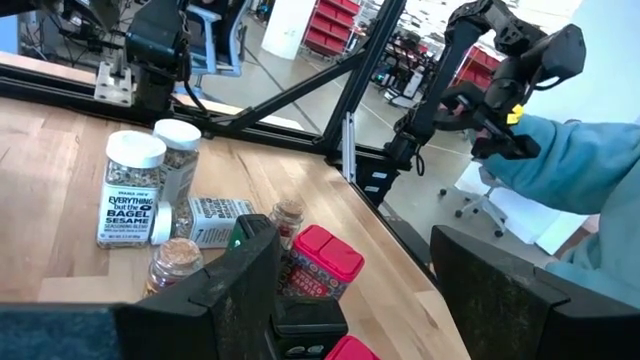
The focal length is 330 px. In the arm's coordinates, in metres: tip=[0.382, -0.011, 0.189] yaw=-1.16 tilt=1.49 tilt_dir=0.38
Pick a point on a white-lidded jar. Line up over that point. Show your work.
White-lidded jar: at (136, 149)
Going straight down, the gripper lands: below the image
Gap right in the image ≈ -0.147 m
Gap up in the image ≈ 0.170 m
Image right, in the arm's axes = (cos(yaw), sin(yaw)) = (cos(-1.16), sin(-1.16)) = (0.399, -0.917)
Image up, in the arm's axes = (-sin(yaw), cos(yaw)) = (0.917, 0.399)
Move = gap right * image right + gap up * image up = -0.147 * (0.399, -0.917) + 0.170 * (0.917, 0.399) = (0.097, 0.203) m
Goal = tip + move = (0.382, -0.011) + (0.097, 0.203) = (0.479, 0.192) m
Distance to move = sqrt(0.097^2 + 0.203^2) = 0.225 m
Lined up before moving (within 0.02 m)? 0.225 >= 0.02, so no
